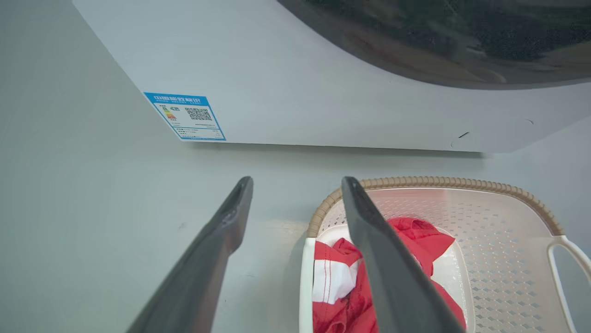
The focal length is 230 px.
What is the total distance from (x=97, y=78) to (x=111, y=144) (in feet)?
0.48

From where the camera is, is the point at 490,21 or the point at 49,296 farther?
the point at 49,296

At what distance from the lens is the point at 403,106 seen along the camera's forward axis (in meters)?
0.26

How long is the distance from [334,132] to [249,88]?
13.4 cm

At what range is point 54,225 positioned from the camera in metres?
0.31

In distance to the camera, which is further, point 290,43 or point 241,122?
point 241,122

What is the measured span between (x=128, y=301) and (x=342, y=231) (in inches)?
12.02

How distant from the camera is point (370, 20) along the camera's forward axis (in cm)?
13.9

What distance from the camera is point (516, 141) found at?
0.34 m

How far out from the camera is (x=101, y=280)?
0.29 meters

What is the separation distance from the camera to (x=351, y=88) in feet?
0.76

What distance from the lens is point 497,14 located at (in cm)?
13.2

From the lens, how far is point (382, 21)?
138mm

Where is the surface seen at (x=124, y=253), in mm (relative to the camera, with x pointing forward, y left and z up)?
(310, 243, -107)

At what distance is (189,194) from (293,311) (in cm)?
23.2

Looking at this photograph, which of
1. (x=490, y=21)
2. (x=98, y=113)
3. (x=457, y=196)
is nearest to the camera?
(x=490, y=21)

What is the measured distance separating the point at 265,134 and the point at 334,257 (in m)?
0.19

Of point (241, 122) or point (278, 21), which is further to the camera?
point (241, 122)

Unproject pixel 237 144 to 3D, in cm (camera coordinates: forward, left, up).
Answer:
(39.3, 10.4, 5.8)

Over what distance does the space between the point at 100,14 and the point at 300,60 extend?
0.16 m

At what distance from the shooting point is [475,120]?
285 mm

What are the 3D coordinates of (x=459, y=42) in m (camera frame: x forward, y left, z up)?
(0.150, -0.112, 0.093)

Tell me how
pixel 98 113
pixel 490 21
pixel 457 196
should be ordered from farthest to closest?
1. pixel 98 113
2. pixel 457 196
3. pixel 490 21
